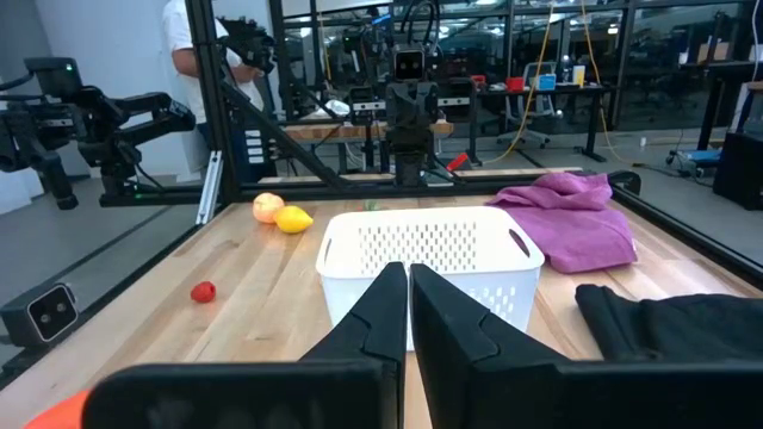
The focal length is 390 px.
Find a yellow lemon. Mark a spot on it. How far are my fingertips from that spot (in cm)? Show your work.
Where the fingertips would meet: at (417, 279), depth: about 10.9 cm
Yellow lemon: at (292, 219), depth: about 60.9 cm
Forward = object depth - fingertip depth = 60.9 - 10.9 = 50.0 cm
Right of the fingertips: about -14.7 cm
Down from the fingertips: about -0.9 cm
Total distance = sqrt(forward^2 + right^2 + down^2) = sqrt(50.0^2 + (-14.7)^2 + (-0.9)^2) = 52.1 cm
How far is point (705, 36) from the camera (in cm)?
363.4
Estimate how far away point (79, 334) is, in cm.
39.7
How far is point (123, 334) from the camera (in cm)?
39.4
